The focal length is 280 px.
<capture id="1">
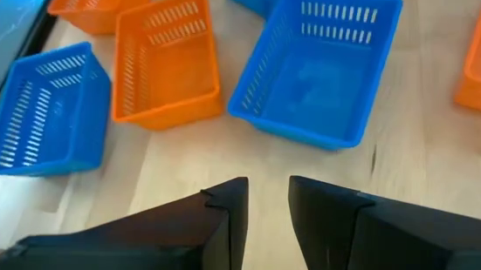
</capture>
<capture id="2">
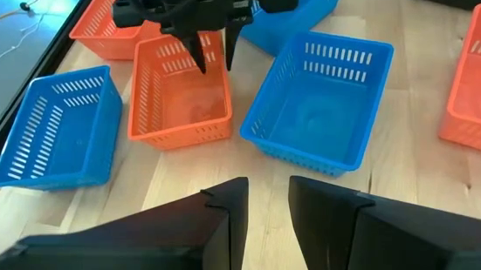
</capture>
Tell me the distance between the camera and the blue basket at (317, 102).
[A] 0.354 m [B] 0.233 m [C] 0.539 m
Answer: [A]
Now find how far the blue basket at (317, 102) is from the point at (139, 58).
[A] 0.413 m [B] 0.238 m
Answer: [B]
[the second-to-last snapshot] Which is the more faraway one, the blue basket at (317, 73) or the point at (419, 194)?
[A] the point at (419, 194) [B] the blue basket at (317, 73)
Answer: [B]
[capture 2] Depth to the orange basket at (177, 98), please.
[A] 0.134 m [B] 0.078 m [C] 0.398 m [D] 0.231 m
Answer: [C]
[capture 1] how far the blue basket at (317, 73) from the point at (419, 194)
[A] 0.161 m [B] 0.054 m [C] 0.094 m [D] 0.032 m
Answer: [A]
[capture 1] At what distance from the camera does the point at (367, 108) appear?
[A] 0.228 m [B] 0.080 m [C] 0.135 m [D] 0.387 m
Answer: [A]
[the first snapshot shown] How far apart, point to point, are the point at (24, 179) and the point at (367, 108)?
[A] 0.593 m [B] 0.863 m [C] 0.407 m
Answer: [C]
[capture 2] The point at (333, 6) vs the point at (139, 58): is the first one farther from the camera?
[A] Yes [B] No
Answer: [A]
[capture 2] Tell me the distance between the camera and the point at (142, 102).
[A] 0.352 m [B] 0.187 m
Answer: [A]
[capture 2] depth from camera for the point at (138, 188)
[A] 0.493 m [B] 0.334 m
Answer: [B]
